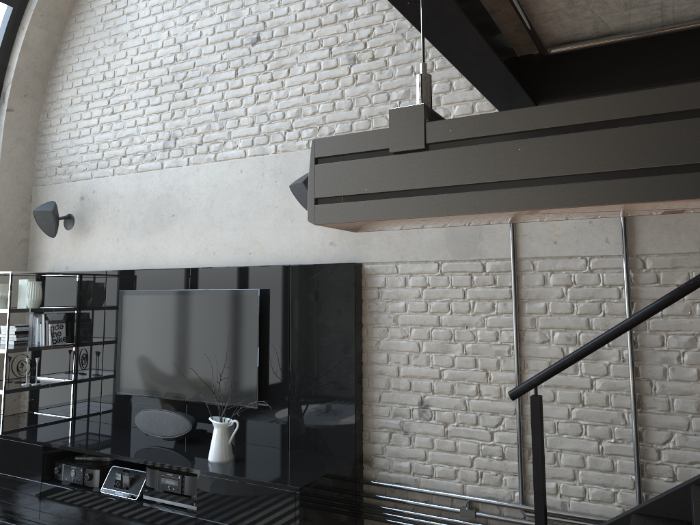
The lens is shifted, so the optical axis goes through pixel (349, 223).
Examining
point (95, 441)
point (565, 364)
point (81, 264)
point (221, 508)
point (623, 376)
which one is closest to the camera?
point (565, 364)

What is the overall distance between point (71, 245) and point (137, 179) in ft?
3.01

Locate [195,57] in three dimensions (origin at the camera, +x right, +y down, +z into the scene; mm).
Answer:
(-1205, -1287, 4708)

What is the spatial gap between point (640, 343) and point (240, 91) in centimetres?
309

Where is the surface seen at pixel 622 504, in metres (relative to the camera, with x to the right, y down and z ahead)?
(1.35, 1.40, 3.00)

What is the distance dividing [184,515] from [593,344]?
2.48m

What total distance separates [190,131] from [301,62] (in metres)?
1.07

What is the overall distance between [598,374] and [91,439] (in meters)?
3.27

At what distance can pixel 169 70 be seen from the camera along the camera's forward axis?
4.83m

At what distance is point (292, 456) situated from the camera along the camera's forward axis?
12.0 feet

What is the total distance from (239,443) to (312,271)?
1255 mm

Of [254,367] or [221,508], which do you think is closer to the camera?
[221,508]

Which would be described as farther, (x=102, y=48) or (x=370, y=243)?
(x=102, y=48)

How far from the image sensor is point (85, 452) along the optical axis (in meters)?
3.84

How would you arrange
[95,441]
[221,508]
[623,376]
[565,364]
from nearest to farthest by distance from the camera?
1. [565,364]
2. [623,376]
3. [221,508]
4. [95,441]

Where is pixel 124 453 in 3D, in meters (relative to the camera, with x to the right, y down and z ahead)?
(-1.40, 1.43, 3.75)

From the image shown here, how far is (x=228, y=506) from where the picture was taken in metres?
3.28

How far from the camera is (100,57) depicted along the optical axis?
525cm

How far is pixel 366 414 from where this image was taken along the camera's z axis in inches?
146

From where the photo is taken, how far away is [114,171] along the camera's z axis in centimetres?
502

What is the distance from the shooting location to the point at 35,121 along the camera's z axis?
218 inches

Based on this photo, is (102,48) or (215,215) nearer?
(215,215)

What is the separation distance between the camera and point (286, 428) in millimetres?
3860
